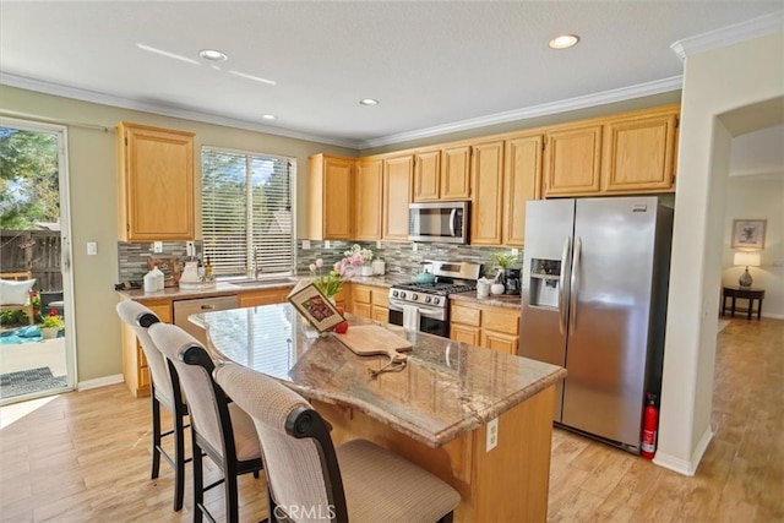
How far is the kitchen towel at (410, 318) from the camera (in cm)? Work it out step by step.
Edges: (411, 305), (411, 331)
True span ≈ 25.1 cm
Span in the image = 331 - 305 = 26 px
Focal length ≈ 420 px
Distance from the camera = focal length · true span / span in the image = 420 · 25.1 / 26 = 405.5 cm
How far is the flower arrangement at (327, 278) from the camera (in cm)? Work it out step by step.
Edges: (323, 259), (323, 293)
True span ≈ 19.7 cm
Span in the image = 293 - 259 = 34 px
Distance from the camera = focal length · true span / span in the image = 420 · 19.7 / 34 = 243.4 cm
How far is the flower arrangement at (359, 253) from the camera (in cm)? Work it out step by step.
Edges: (342, 258), (373, 258)
True span ≈ 39.5 cm
Span in the image = 373 - 342 = 31 px
Distance from the camera = focal length · true span / span in the image = 420 · 39.5 / 31 = 535.2 cm
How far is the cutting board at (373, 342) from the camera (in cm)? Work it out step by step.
Edges: (338, 339), (410, 342)
True span ≈ 35.0 cm
Span in the image = √((410 - 338)² + (342 - 339)²) = 72 px
Distance from the camera = focal length · true span / span in the image = 420 · 35.0 / 72 = 204.2 cm
